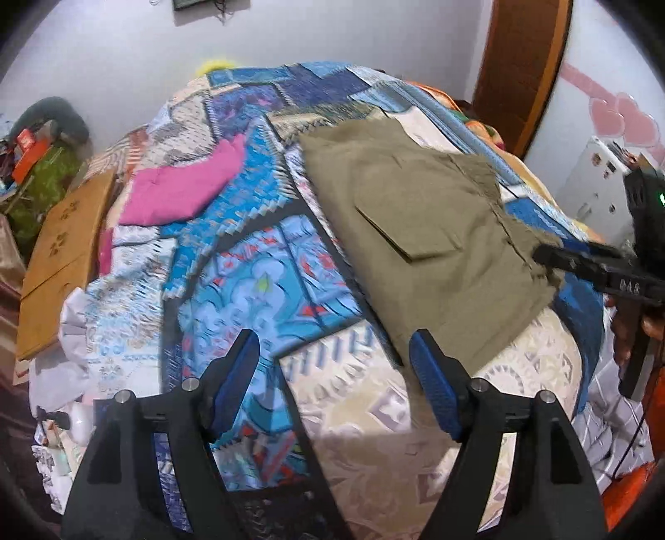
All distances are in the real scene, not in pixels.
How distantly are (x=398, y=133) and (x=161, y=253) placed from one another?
1.269 feet

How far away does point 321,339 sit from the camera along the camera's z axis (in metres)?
0.15

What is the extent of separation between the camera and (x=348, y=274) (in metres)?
0.18

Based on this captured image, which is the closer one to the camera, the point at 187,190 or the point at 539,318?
the point at 539,318

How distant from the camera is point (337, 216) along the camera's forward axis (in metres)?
0.20

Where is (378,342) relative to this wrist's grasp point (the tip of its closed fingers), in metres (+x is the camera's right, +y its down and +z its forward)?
(0.026, 0.009, 0.012)

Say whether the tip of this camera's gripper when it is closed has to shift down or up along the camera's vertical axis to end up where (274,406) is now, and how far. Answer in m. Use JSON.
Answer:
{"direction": "down", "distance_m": 0.046}

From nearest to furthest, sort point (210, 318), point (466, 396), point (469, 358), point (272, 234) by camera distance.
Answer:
1. point (466, 396)
2. point (469, 358)
3. point (210, 318)
4. point (272, 234)

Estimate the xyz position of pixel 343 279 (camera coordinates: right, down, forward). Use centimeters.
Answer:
(0.7, 0.8, 17.6)

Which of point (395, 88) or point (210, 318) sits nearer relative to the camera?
point (210, 318)

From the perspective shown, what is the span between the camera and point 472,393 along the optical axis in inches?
2.57

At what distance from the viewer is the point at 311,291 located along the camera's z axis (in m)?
0.17

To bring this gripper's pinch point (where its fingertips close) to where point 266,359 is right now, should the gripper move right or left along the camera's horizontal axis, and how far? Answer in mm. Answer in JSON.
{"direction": "left", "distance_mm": 43}

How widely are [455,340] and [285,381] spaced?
102 mm

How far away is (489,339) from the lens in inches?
5.02

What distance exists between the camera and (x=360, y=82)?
1.782ft

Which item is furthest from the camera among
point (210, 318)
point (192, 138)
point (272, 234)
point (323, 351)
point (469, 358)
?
point (192, 138)

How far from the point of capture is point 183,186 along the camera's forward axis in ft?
1.24

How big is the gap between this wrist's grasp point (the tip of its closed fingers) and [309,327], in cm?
3.2

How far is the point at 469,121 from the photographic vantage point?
46.0cm

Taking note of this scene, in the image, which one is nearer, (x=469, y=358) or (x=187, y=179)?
(x=469, y=358)

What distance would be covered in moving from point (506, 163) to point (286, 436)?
0.56 meters

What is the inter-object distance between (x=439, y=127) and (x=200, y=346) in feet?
1.82

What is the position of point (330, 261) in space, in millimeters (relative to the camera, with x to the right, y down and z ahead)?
(-3, -4, 188)

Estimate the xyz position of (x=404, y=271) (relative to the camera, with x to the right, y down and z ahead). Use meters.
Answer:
(0.043, 0.003, 0.151)

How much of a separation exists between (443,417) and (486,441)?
0.02 meters

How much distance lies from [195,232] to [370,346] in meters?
0.30
